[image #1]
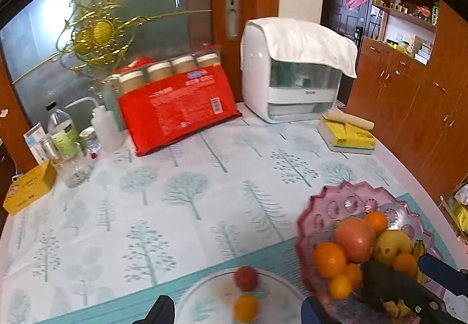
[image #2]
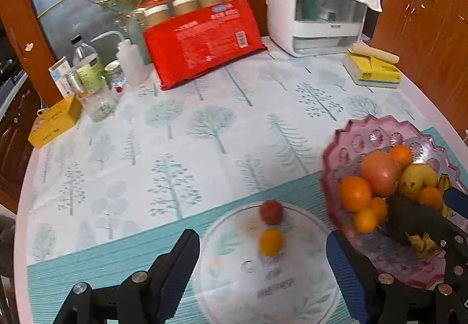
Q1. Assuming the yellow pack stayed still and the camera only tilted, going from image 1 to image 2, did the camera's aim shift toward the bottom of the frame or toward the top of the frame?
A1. toward the bottom of the frame

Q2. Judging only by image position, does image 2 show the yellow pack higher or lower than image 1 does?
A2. higher

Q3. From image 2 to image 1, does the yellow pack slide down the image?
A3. yes

